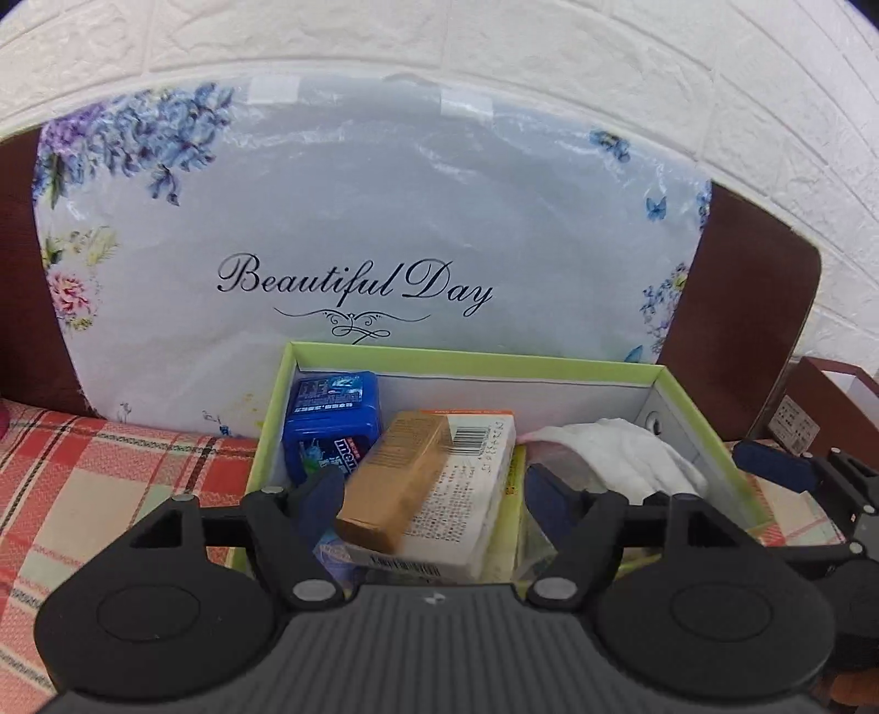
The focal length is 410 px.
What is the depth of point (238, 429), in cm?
29.7
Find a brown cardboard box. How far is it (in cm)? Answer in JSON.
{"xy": [391, 481], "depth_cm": 18.9}
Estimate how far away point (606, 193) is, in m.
0.22
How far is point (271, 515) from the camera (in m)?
0.09
